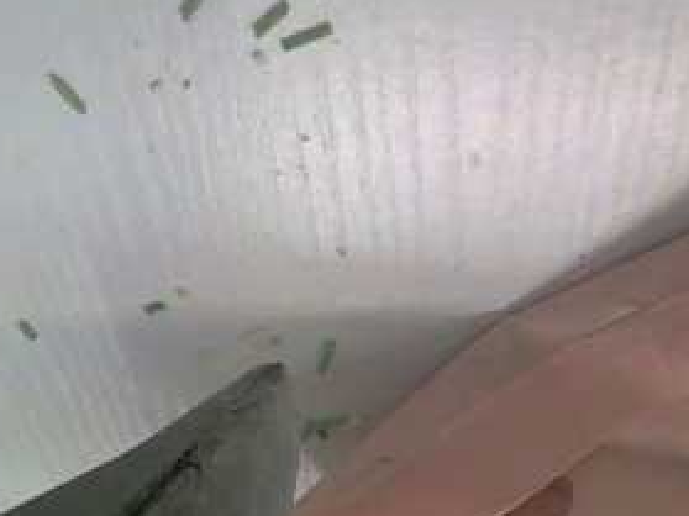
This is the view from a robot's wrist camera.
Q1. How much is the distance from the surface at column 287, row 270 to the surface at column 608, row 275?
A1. 7.2 centimeters.

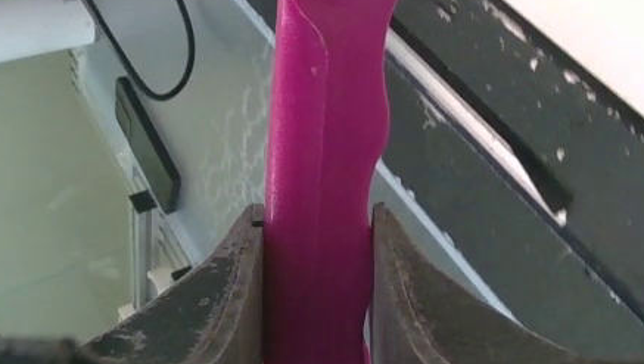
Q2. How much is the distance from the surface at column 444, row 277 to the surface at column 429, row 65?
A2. 22.2 centimeters.

